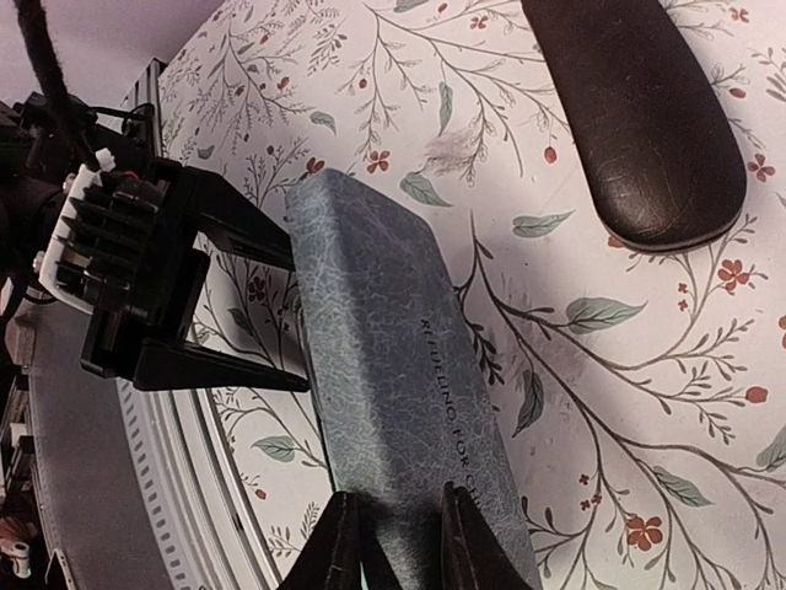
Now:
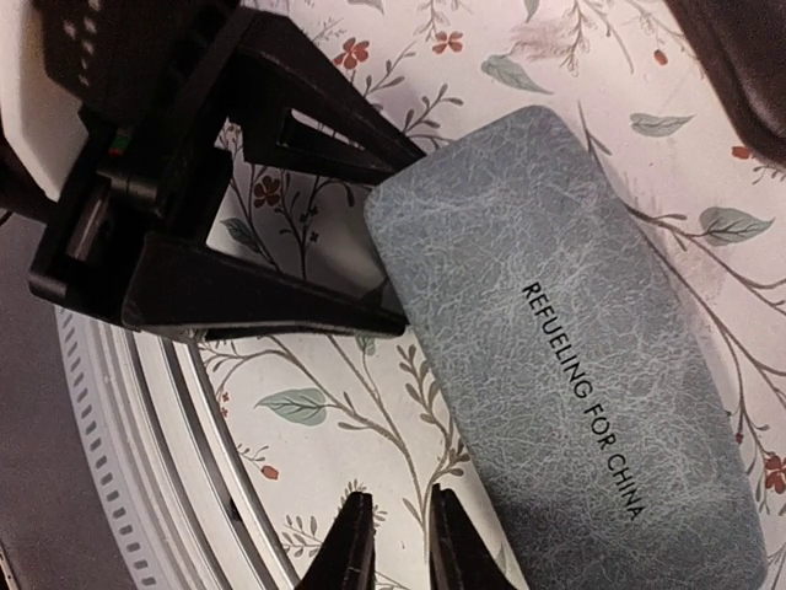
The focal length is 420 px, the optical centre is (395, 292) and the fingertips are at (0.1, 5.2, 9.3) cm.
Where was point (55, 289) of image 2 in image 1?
[97, 368]
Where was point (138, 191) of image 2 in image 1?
[136, 312]
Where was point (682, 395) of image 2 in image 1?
[494, 444]
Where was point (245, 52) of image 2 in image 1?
[191, 213]
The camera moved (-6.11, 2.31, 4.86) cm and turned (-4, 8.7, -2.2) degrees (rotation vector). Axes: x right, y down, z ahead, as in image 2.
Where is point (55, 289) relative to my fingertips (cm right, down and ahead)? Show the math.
Match in image 1: (97, 368)
Lens distortion: too large to triangulate
Depth by eye ~ 7.6 cm
Right of the camera ~ -8.0 cm
Down from the camera ~ -0.1 cm
From the fingertips = (right, down, depth) - fingertips = (-8.0, -0.1, 7.6) - (0.1, 5.2, 9.3) = (-8.1, -5.3, -1.7) cm
If I closed now, would that point be between the fingertips? no
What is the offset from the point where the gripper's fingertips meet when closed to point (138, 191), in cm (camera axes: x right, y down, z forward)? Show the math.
Match in image 1: (136, 312)
Lens distortion: too large to triangulate
Depth by eye ~ 8.6 cm
Right of the camera ~ -6.2 cm
Down from the camera ~ -2.4 cm
From the fingertips = (right, down, depth) - fingertips = (-6.2, -2.4, 8.6) - (0.1, 5.2, 9.3) = (-6.3, -7.6, -0.7) cm
If I closed now, would that point be between the fingertips? no
